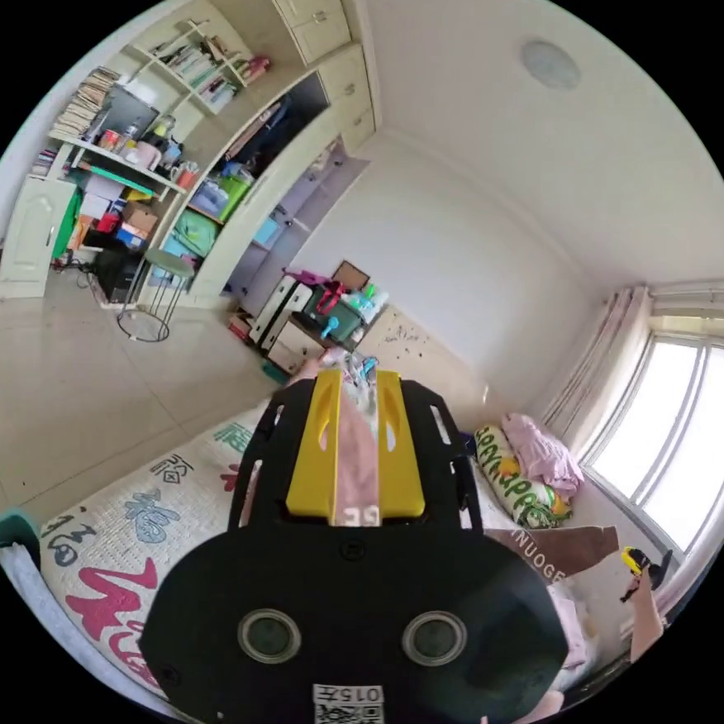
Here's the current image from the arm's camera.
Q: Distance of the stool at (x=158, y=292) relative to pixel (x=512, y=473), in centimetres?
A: About 379.7 cm, straight-line.
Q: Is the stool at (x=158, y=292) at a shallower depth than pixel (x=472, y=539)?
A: No
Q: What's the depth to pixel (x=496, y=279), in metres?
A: 2.566 m.
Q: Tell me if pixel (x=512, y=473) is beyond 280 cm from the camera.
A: No
